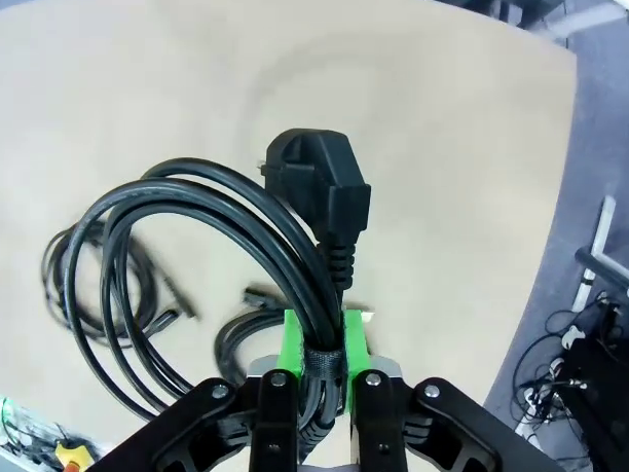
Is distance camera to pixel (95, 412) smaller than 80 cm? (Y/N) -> Y
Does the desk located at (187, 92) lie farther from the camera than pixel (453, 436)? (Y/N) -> Y
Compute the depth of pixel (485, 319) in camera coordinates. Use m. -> 0.349 m
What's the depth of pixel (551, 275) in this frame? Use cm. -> 125.4 cm
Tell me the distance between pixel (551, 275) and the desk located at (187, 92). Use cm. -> 144.5 cm
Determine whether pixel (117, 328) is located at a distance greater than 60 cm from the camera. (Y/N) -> N
